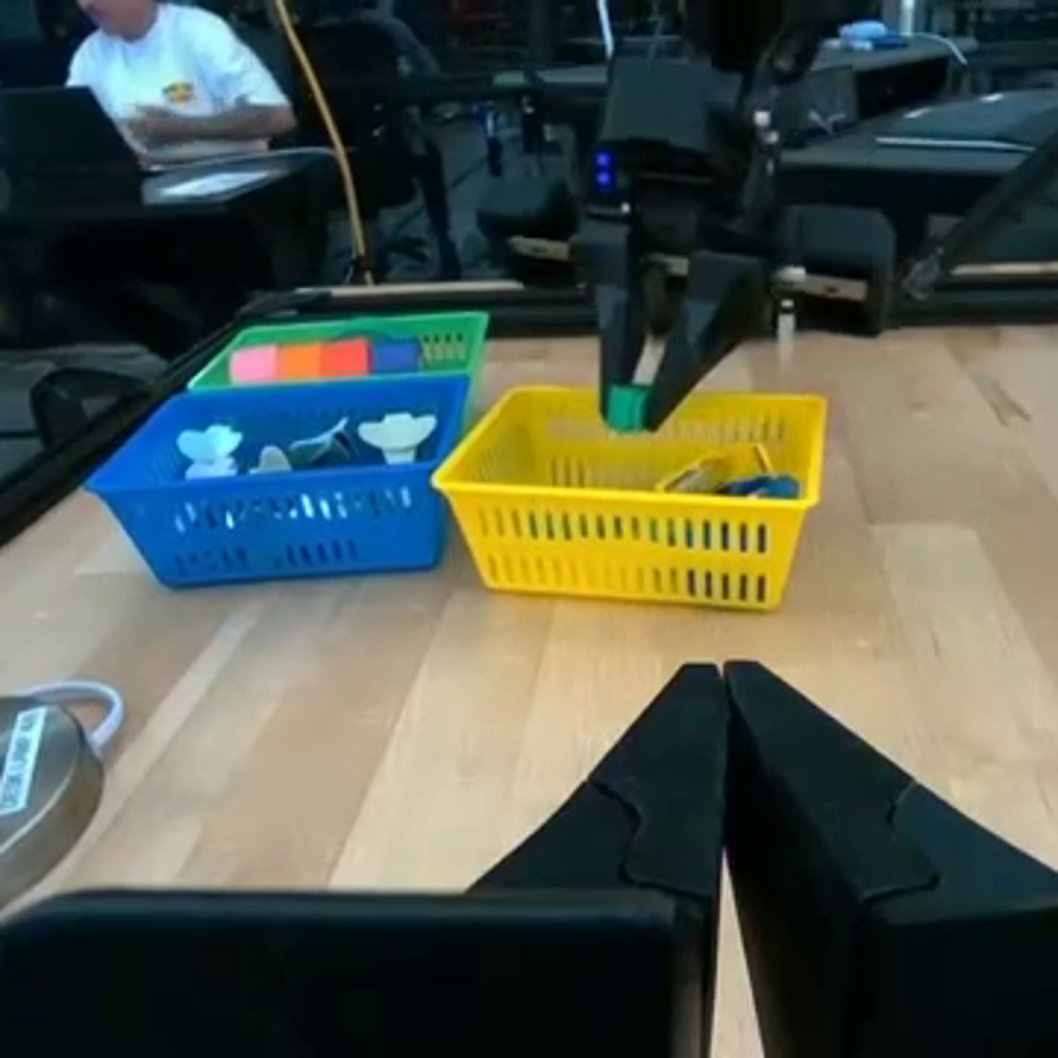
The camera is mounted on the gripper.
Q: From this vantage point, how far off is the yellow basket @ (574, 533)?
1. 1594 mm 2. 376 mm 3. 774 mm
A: 2
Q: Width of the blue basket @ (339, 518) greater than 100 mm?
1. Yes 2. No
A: 1
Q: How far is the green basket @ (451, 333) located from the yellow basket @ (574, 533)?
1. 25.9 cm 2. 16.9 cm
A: 1
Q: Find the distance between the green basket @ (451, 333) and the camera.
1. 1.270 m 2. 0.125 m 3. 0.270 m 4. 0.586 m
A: 4
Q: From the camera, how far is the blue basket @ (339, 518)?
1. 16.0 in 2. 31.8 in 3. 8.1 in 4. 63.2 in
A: 1
